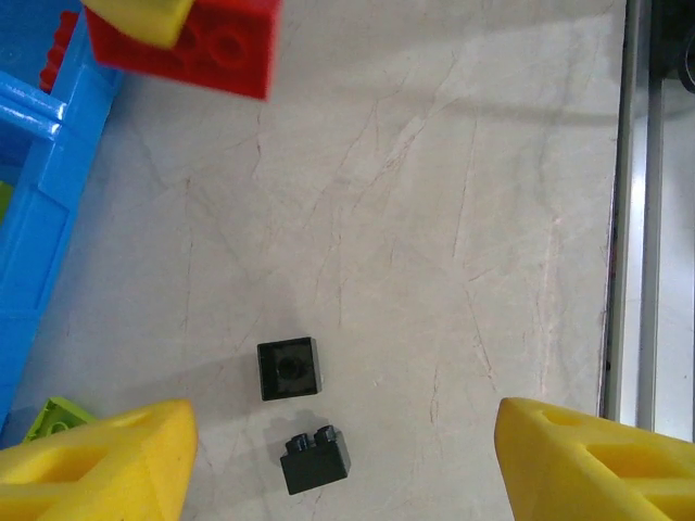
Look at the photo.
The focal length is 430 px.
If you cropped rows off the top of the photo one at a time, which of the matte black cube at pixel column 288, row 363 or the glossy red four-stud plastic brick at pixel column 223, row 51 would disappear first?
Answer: The glossy red four-stud plastic brick.
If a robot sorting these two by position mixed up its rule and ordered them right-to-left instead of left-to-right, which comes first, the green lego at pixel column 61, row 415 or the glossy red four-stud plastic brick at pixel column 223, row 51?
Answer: The glossy red four-stud plastic brick.
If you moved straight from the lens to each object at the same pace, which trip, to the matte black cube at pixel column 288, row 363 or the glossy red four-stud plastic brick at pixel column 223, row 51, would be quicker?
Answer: The glossy red four-stud plastic brick.
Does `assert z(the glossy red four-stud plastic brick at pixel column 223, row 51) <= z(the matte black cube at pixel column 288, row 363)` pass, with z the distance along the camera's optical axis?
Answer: Yes.
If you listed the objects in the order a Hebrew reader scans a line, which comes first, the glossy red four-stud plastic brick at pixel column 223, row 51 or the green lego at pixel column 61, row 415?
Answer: The glossy red four-stud plastic brick.
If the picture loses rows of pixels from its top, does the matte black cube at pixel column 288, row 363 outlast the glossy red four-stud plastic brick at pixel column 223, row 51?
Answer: Yes.
